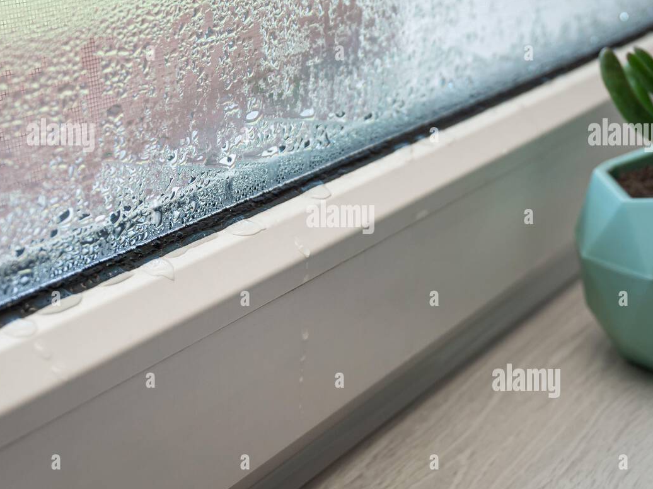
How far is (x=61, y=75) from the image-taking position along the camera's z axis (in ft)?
1.03

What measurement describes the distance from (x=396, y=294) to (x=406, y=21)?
0.52ft

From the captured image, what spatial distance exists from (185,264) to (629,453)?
27cm

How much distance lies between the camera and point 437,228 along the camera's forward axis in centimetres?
47

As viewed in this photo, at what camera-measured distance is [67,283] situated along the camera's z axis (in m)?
0.33

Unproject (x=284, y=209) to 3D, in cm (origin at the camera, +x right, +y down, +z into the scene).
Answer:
(-2, -2, 41)

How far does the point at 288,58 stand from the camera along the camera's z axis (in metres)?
0.41

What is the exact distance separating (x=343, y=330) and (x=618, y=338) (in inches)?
7.3

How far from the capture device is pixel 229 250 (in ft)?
1.21

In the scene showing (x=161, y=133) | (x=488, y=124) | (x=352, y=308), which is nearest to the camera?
(x=161, y=133)

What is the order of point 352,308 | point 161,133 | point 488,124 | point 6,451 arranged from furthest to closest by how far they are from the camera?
point 488,124 > point 352,308 > point 161,133 > point 6,451

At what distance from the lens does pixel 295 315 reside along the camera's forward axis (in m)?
0.39

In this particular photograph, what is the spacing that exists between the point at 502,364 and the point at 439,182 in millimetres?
151

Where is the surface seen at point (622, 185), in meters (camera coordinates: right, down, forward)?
(0.18, -0.04, 0.51)

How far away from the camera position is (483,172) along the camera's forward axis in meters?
0.49

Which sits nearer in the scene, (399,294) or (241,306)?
(241,306)

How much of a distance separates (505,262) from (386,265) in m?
0.14

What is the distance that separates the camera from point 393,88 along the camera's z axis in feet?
1.59

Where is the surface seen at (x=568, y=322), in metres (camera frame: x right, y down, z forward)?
(0.17, 0.06, 0.59)

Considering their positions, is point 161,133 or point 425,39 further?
point 425,39

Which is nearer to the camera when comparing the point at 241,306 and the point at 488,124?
the point at 241,306

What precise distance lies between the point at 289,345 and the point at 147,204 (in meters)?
0.10

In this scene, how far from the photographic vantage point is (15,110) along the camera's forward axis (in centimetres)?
30
